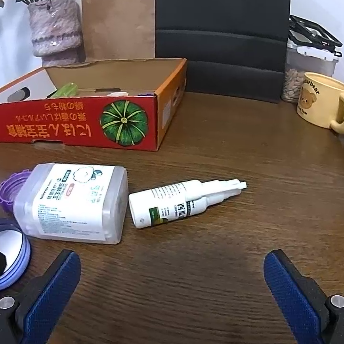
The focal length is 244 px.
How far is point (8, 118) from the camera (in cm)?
28.0
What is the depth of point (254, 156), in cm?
27.5
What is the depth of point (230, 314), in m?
0.136
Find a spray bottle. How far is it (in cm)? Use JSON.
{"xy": [177, 202], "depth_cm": 18.3}
